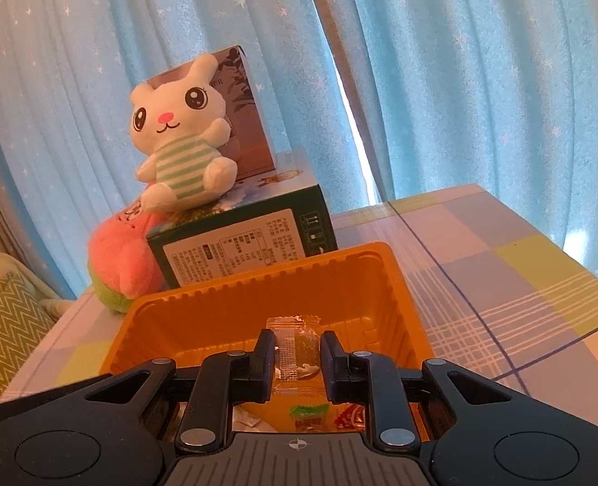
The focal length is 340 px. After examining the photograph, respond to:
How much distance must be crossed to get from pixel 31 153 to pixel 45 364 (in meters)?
0.883

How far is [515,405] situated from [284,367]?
0.085 m

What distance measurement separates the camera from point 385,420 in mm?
60

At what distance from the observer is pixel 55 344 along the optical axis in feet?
1.456

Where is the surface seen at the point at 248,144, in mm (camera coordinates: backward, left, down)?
(-445, 68, -134)

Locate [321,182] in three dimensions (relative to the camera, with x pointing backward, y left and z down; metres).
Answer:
(-0.613, -0.040, -0.110)

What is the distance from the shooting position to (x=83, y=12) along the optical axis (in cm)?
56.4

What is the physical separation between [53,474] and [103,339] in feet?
1.566

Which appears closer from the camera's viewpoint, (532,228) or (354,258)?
(354,258)

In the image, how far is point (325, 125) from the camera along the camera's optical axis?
56.7 cm

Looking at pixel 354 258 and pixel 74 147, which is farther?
pixel 74 147

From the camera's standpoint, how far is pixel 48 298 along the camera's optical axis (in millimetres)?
1147

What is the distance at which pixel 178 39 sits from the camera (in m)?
0.597

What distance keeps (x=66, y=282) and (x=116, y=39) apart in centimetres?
98.9

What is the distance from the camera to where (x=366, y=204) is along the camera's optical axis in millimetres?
621

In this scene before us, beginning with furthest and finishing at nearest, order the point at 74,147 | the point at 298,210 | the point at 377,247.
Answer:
1. the point at 74,147
2. the point at 298,210
3. the point at 377,247

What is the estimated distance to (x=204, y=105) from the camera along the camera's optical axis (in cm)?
35.6

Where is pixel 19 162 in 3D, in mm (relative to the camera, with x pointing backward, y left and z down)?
(-906, 1014, -307)

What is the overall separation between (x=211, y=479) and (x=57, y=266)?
1.442 metres

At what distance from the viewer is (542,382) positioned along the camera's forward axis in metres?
0.201

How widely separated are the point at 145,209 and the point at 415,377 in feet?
1.118

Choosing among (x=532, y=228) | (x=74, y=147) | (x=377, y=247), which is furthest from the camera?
(x=74, y=147)

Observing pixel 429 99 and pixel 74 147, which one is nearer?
pixel 429 99
